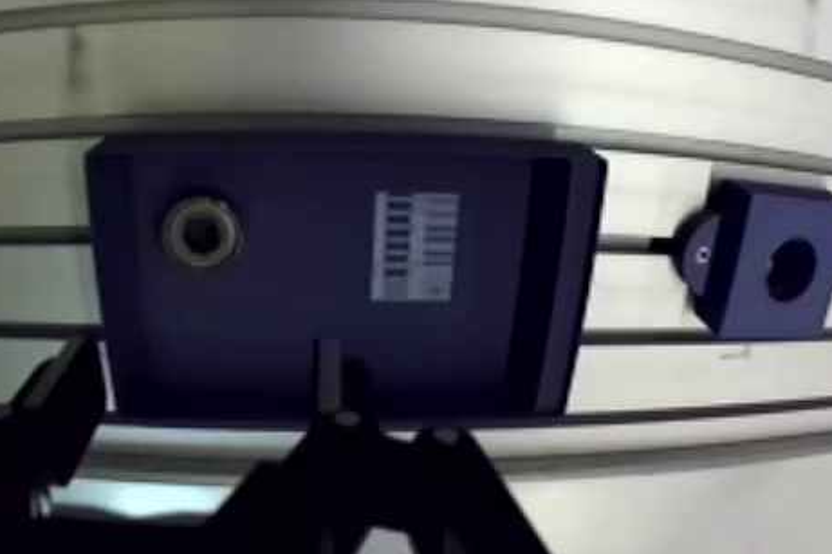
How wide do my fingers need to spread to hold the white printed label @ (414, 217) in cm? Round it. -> 4 centimetres
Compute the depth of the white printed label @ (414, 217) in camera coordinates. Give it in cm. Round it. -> 29 centimetres
